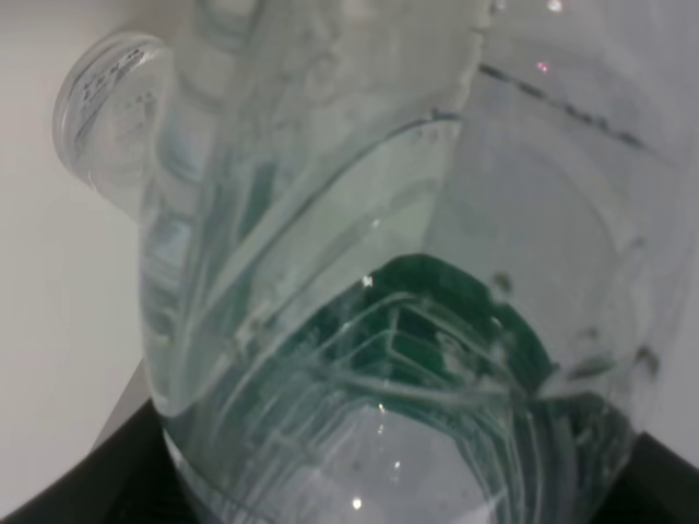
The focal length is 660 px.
How far off is point (55, 93) from whoever took this picture?

Around 18.7 cm.

From this vantage point, how far off is point (87, 80)?

Around 19.4 cm.

Less than 9.5 cm from the camera: is that where point (228, 22) is?

Nope.

distance camera point (170, 92)

Around 21.9 cm.

Between point (228, 22) and point (87, 80), what's the distance?

Around 5.2 cm.

Range to point (221, 72)?

Around 22.6 cm.

